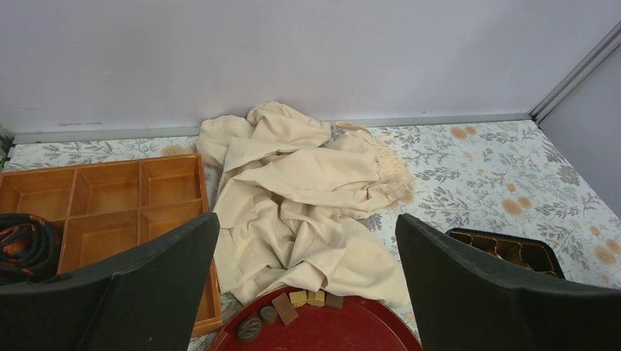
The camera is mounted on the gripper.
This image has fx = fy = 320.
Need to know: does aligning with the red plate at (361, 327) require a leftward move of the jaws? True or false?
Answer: False
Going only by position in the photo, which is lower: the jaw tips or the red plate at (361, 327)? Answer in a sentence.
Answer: The red plate at (361, 327) is lower in the photo.
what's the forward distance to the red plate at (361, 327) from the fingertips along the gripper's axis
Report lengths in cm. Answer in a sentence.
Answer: The approach-axis offset between the TCP and the red plate at (361, 327) is 3.7 cm.
